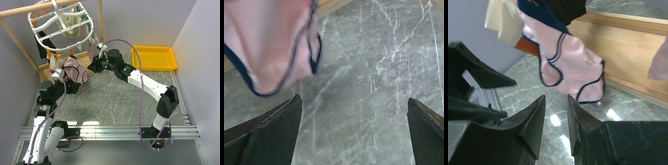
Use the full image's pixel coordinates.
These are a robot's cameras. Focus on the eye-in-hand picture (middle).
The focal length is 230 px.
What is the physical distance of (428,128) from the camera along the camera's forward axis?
3.88 inches

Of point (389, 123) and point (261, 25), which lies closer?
point (261, 25)

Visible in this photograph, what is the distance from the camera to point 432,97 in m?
0.446

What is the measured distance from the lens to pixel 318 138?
1.229 ft

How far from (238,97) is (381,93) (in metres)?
0.241

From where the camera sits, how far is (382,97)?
0.424 meters

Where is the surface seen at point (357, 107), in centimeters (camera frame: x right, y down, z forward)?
(4.3, 4.5, 40.6)

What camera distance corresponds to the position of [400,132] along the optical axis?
16.01 inches

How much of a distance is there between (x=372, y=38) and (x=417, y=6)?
169 mm

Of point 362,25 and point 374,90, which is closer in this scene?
point 374,90

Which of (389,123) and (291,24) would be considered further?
(389,123)

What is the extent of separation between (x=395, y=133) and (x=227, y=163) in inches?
14.38

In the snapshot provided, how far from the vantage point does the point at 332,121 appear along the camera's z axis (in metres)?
0.389

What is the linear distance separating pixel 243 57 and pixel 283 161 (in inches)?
4.75

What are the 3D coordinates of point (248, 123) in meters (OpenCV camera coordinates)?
(-0.036, 0.017, 0.103)

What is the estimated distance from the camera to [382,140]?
394mm

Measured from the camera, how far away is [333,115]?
15.44 inches
